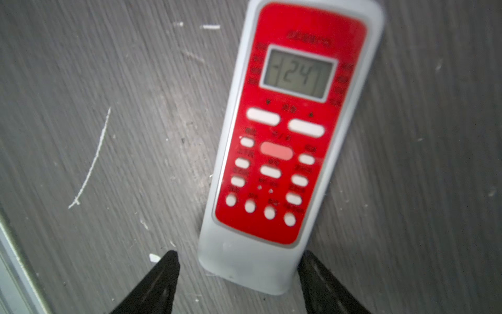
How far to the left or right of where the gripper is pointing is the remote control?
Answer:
2.3 cm to the right
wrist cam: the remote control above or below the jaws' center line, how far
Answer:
5.4 cm up
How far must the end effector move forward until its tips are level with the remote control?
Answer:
1.2 cm
